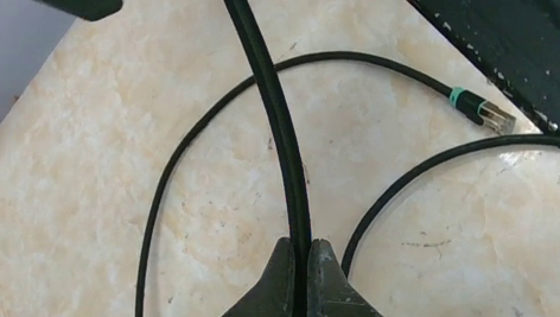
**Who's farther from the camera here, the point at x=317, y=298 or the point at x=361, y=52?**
the point at x=361, y=52

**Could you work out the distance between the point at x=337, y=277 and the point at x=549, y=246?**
21.7 cm

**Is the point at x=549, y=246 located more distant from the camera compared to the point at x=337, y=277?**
yes

